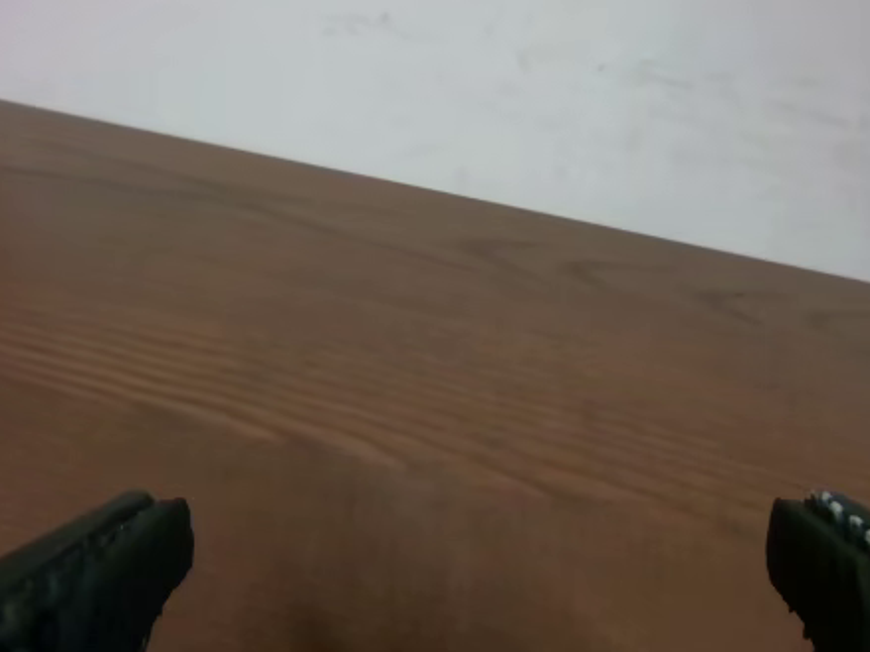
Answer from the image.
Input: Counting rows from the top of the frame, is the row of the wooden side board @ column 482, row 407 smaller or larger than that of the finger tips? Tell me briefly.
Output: The row number is smaller for the wooden side board @ column 482, row 407.
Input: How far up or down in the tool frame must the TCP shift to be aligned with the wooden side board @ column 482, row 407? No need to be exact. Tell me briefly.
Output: It's 15 centimetres down.
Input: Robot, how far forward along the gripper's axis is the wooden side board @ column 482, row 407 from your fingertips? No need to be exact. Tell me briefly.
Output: 25 centimetres from the fingertips.
